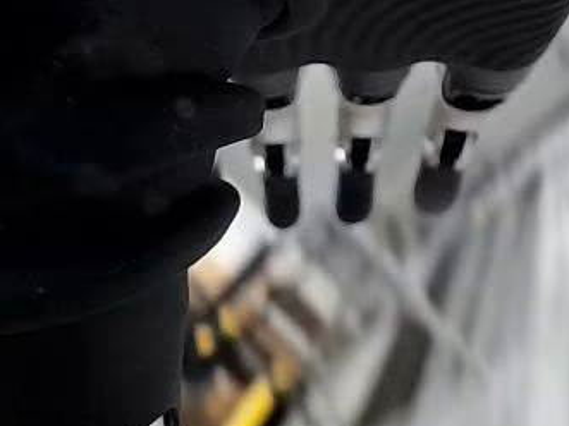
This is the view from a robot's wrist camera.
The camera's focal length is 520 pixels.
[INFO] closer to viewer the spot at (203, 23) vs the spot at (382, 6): the spot at (203, 23)
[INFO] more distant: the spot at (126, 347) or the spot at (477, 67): the spot at (477, 67)
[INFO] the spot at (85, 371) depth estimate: 6 cm
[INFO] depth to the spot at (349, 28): 9 cm
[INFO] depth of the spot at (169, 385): 7 cm
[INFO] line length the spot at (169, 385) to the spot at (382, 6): 7 cm
